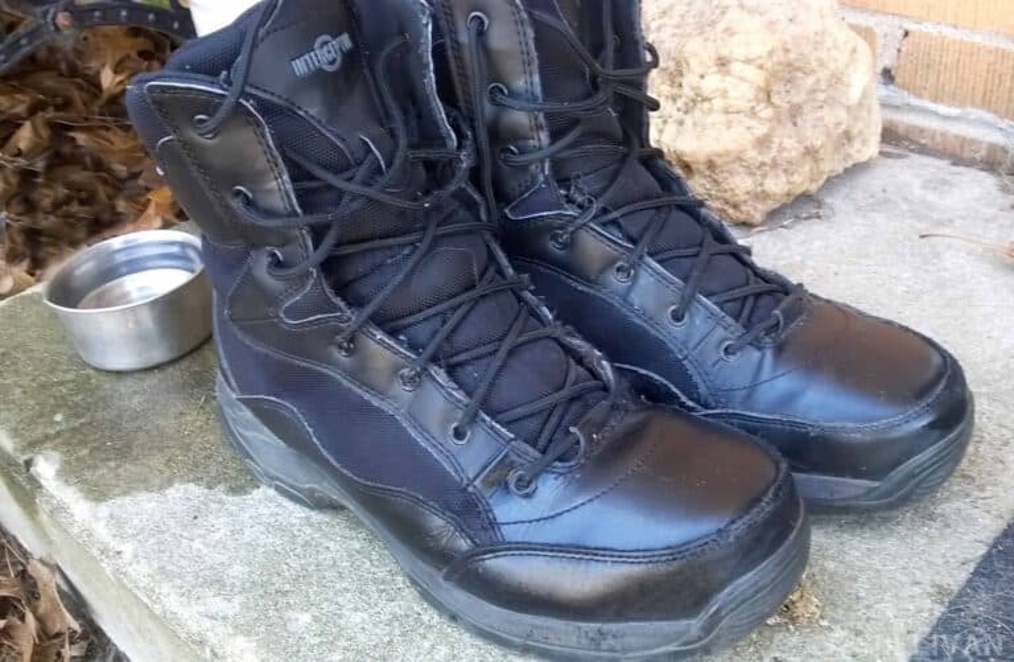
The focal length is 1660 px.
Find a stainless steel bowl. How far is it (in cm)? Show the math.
Position in the image: (135, 300)
Opposite edges: (58, 316), (209, 284)
Apparent size = sqrt((209 - 58)^2 + (316 - 284)^2) = 154 px
Physical size: about 10.2 cm
Distance from the camera = focal length * physical size / apparent size = 1660 * 10.2 / 154 = 109.9 cm
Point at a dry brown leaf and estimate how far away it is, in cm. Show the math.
Position in the image: (50, 603)
Opposite edges: (33, 559), (62, 634)
Apparent size = sqrt((62 - 33)^2 + (634 - 559)^2) = 80 px
Physical size: about 5.4 cm
Distance from the camera = focal length * physical size / apparent size = 1660 * 5.4 / 80 = 112.0 cm
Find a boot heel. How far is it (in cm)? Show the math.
Position in the image: (275, 456)
Opposite edges: (215, 393), (342, 508)
Apparent size = sqrt((342 - 215)^2 + (508 - 393)^2) = 171 px
Physical size: about 9.8 cm
Distance from the camera = focal length * physical size / apparent size = 1660 * 9.8 / 171 = 95.1 cm
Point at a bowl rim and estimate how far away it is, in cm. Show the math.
Position in the image: (118, 246)
Opposite edges: (44, 296), (200, 242)
Apparent size = sqrt((200 - 44)^2 + (296 - 242)^2) = 165 px
Physical size: about 11.5 cm
Distance from the camera = focal length * physical size / apparent size = 1660 * 11.5 / 165 = 115.7 cm
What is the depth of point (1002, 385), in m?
1.005
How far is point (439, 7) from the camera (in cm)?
87.5
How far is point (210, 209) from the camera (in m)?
0.845
